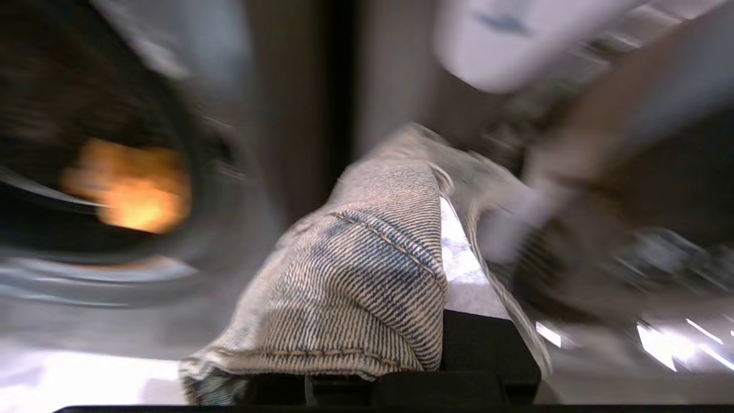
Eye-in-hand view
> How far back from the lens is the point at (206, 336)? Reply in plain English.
The camera sees the point at (206, 336) at a depth of 609 millimeters.
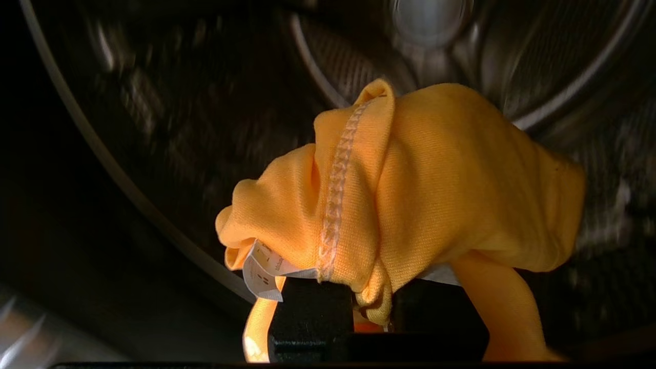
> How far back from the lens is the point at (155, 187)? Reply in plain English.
The camera sees the point at (155, 187) at a depth of 336 millimeters.
